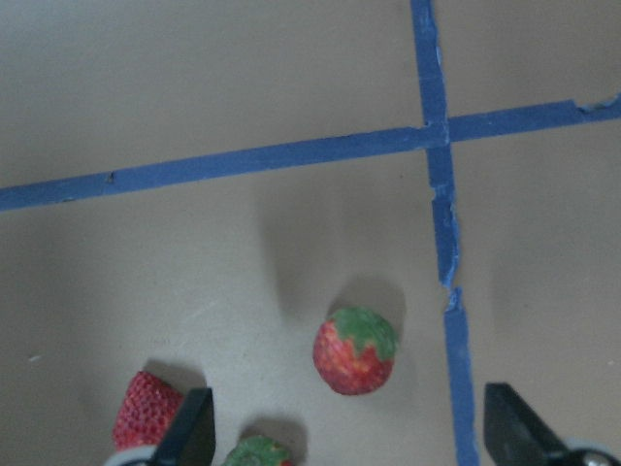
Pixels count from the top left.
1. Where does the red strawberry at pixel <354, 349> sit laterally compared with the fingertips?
0.4 cm to the right
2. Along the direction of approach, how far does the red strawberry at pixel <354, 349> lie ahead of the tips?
about 1.5 cm
